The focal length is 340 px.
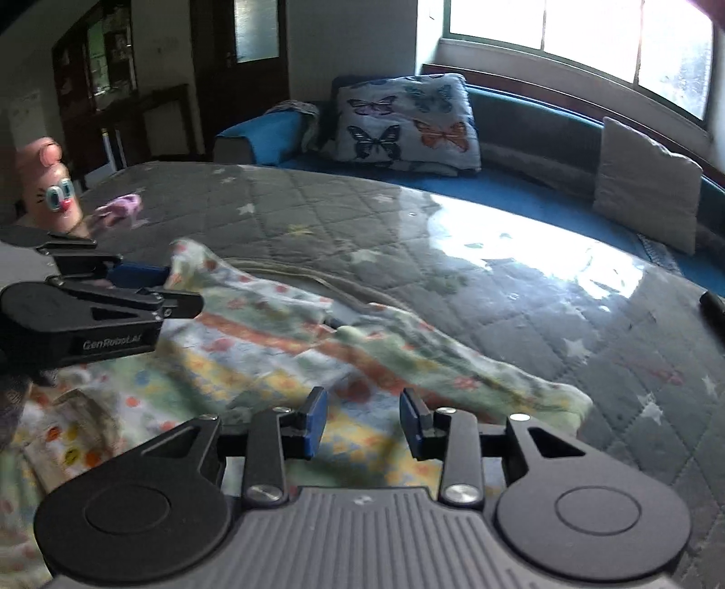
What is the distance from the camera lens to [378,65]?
1.427m

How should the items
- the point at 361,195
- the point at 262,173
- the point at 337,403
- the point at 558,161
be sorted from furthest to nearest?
the point at 558,161
the point at 262,173
the point at 361,195
the point at 337,403

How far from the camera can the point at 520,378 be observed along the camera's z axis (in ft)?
0.593

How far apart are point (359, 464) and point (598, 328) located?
0.207m

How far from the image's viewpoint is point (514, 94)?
130.2 centimetres

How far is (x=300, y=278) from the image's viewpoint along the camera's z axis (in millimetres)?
253

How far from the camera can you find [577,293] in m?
0.247

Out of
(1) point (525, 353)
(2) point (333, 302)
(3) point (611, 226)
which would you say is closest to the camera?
(1) point (525, 353)

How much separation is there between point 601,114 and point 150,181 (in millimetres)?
2066

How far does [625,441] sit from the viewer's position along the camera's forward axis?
14.8 cm

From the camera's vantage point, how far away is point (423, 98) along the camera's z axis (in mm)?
1216

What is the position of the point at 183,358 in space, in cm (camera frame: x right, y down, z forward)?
(-11.5, 2.8, 19.2)

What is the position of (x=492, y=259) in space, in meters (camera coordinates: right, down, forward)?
(0.112, -0.048, 0.276)

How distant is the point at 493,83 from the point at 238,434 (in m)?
2.045

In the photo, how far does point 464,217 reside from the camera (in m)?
0.331

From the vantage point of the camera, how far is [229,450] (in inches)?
3.28

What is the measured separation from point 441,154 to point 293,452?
4.504 ft

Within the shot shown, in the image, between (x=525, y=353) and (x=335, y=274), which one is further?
(x=335, y=274)

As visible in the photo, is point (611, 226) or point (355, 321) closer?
point (355, 321)

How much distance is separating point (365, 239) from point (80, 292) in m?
0.228

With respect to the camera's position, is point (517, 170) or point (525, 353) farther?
point (517, 170)

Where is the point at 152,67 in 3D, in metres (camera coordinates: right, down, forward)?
(-1.740, -2.042, 1.784)

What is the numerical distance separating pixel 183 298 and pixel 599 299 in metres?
0.323
